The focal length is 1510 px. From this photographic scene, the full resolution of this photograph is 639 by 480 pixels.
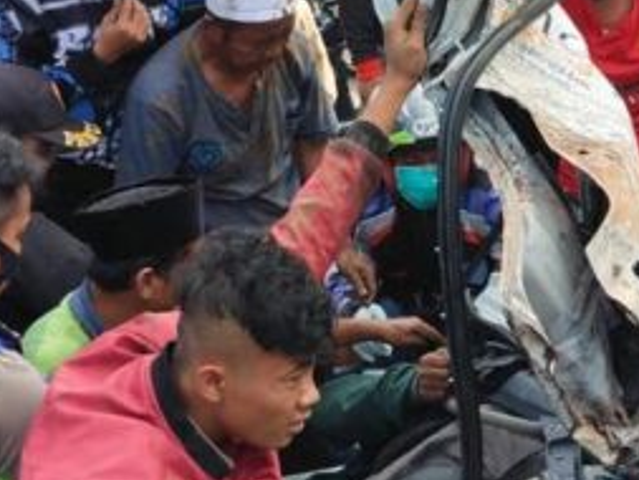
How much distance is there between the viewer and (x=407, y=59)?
2.57 metres

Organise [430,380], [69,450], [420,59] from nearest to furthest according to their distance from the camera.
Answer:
1. [69,450]
2. [420,59]
3. [430,380]

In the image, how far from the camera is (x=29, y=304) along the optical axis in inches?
139

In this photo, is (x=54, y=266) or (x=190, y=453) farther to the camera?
(x=54, y=266)

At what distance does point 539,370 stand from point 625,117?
502 mm

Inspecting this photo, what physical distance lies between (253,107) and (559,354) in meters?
1.71

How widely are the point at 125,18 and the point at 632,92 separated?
1.51 meters

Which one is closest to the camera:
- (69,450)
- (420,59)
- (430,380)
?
(69,450)

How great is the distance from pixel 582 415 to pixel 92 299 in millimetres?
1100

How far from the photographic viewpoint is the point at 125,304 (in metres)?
2.98

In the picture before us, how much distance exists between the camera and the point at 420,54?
256 centimetres

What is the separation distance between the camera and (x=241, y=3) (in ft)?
11.8

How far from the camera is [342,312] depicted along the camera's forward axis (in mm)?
3786

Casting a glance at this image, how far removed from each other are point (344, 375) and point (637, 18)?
1686 millimetres

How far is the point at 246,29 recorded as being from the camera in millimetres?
3655

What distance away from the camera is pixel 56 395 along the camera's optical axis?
222 cm

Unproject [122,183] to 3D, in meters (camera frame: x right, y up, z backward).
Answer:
(-0.47, 0.14, -3.72)

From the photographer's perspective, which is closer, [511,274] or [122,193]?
[511,274]

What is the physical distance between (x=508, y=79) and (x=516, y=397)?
2.93 feet

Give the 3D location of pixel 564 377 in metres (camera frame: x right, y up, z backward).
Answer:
(0.38, -0.22, -2.34)

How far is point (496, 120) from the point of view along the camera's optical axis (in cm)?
246

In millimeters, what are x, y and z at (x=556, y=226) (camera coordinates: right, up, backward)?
(382, 22, -2403)

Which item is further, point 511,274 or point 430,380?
point 430,380
